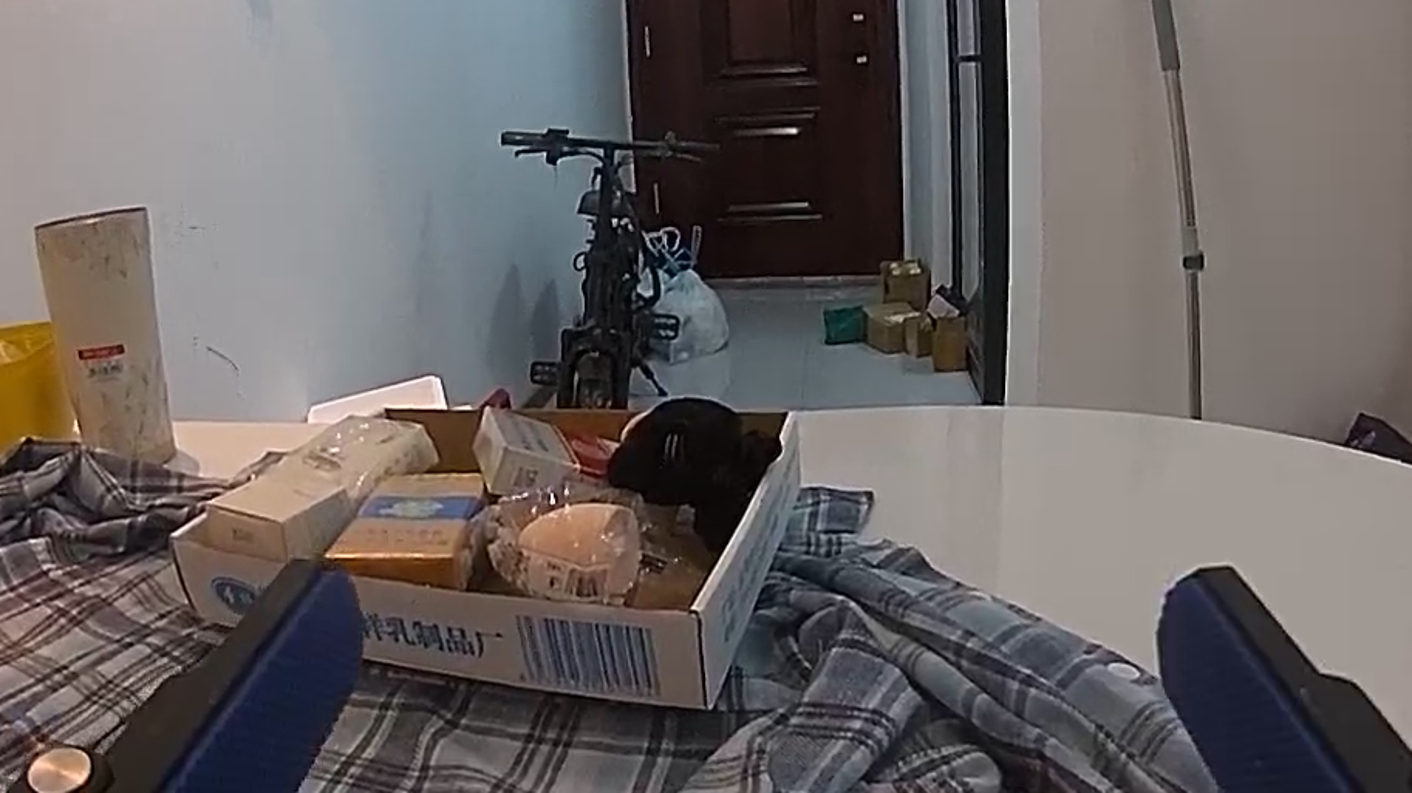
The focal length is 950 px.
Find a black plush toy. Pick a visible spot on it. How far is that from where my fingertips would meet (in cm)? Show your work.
Where the fingertips would meet: pixel (760, 558), depth ≈ 12.9 cm
Black plush toy: pixel (692, 452), depth ≈ 39.5 cm
Forward = object depth - fingertip depth = 39.5 - 12.9 = 26.6 cm
Right of the fingertips ≈ -2.6 cm
Down from the fingertips ≈ 2.9 cm
Distance = √(forward² + right² + down²) = √(26.6² + (-2.6)² + 2.9²) = 26.9 cm
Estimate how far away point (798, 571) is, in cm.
37.9
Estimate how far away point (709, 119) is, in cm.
426.4
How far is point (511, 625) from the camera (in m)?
0.305
